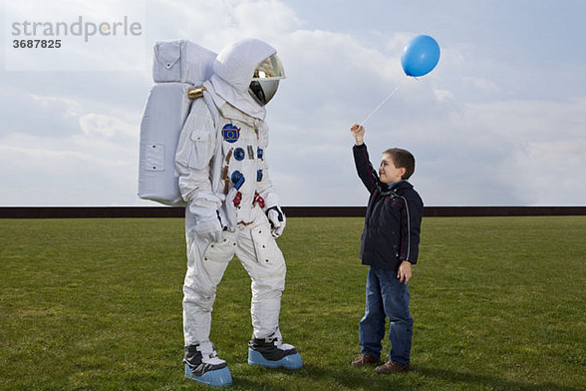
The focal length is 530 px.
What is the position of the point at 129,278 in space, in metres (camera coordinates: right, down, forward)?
(-2.66, 1.35, 8.56)

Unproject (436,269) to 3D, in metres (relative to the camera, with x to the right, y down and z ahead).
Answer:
(2.57, 1.34, 9.50)

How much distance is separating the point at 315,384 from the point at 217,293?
3.54 metres

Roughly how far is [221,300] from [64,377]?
2.80 meters

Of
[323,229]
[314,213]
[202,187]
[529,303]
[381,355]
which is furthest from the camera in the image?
[314,213]

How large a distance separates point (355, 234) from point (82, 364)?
12495mm

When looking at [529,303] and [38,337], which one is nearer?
[38,337]

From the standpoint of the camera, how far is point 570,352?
4.80 meters

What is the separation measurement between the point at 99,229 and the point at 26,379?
1465 cm

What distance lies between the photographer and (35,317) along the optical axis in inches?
240

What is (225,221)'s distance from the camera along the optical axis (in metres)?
3.93

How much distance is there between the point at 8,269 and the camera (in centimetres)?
948

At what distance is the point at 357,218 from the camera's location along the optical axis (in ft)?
87.5

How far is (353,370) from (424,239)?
1114cm

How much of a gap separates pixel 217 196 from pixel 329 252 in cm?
805

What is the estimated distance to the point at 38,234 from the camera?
52.2ft

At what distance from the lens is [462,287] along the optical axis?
789 centimetres

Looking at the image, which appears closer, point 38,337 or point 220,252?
point 220,252

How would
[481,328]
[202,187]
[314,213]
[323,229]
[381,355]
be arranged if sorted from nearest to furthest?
[202,187]
[381,355]
[481,328]
[323,229]
[314,213]

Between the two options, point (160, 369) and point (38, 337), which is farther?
point (38, 337)

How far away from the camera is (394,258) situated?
13.0 ft

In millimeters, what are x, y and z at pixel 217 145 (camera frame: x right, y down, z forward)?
(-568, -380, 3990)
